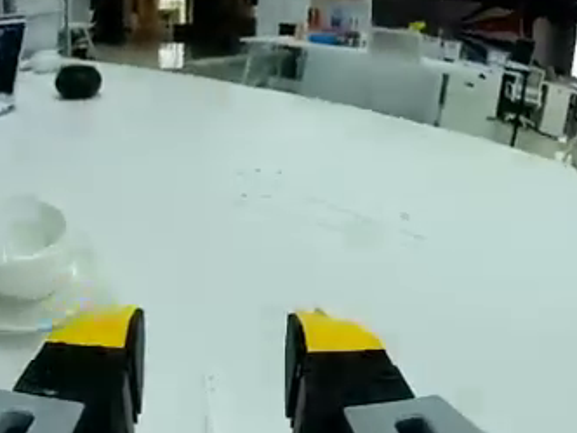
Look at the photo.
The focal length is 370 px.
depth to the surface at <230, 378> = 0.256 m.
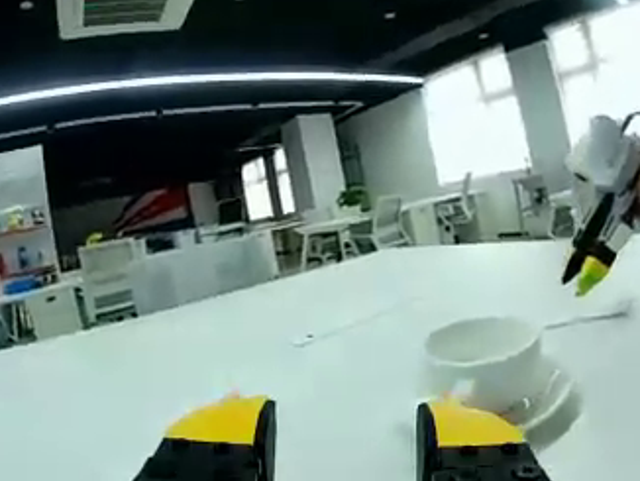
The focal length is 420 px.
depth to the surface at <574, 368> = 0.336 m.
